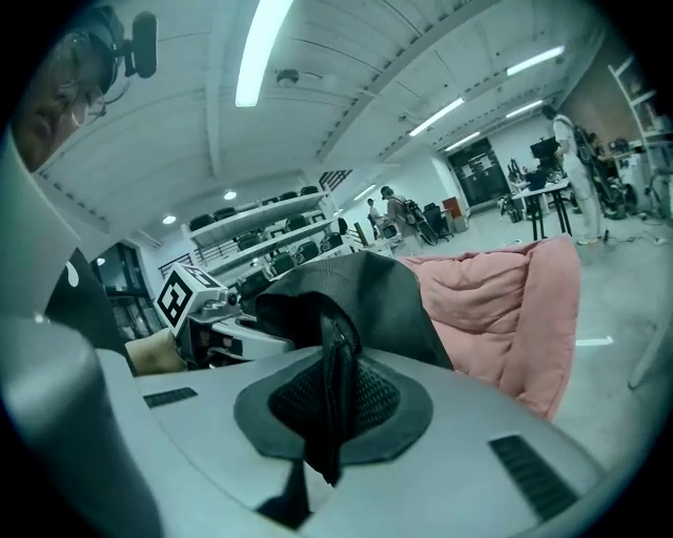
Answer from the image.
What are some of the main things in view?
Shelves, ceiling lights, people, a table, pink padded fabric, a black-and-white marker
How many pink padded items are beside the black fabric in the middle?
There is one pink padded item.
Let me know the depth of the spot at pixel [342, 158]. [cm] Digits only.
334
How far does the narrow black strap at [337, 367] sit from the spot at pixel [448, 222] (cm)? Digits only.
504
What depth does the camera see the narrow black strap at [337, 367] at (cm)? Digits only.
10
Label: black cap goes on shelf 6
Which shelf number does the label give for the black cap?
Shelf 6
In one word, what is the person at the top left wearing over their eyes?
Glasses
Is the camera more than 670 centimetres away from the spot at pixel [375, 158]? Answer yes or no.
No.
